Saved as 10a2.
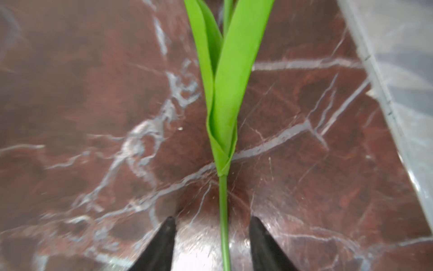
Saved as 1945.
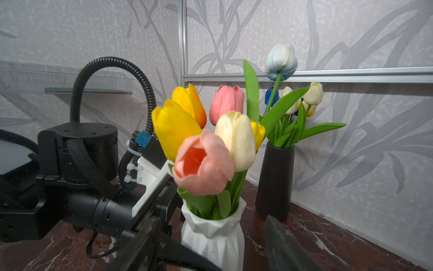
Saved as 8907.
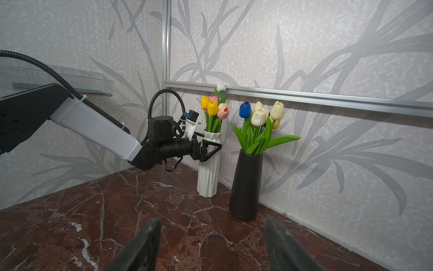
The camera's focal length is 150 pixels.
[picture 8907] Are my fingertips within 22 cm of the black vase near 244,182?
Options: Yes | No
No
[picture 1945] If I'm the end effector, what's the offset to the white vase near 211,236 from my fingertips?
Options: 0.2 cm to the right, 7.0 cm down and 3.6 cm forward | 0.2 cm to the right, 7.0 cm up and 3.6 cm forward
0.2 cm to the right, 7.0 cm down and 3.6 cm forward
